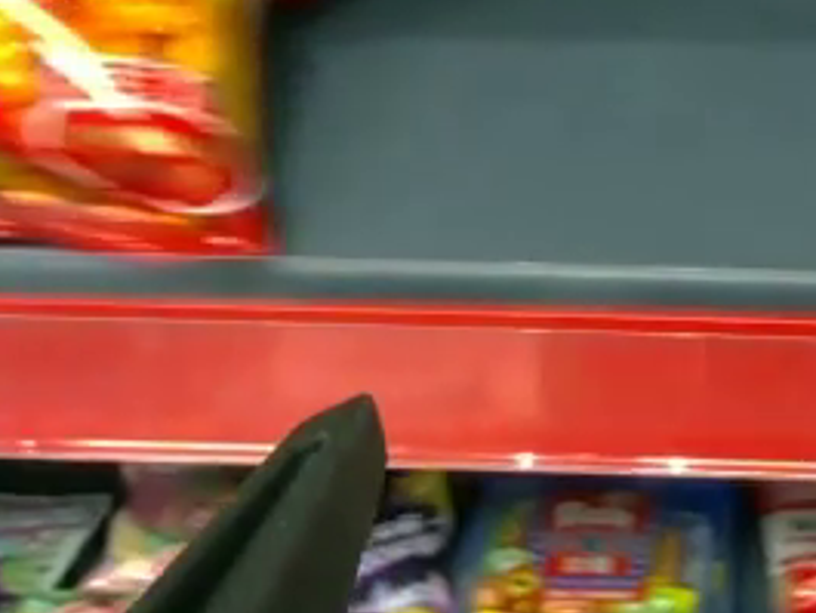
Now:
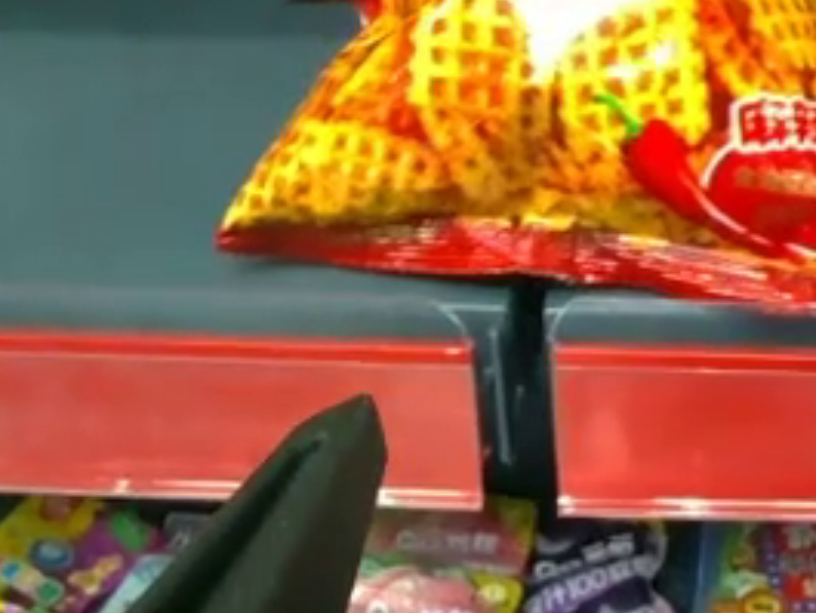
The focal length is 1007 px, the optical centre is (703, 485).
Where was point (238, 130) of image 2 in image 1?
out of view
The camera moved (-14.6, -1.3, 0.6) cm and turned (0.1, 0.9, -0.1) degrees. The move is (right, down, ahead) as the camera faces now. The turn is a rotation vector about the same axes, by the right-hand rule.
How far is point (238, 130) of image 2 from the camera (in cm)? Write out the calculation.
Same point in image 1: out of view, so can't triangulate
Depth by eye ≈ 27.8 cm
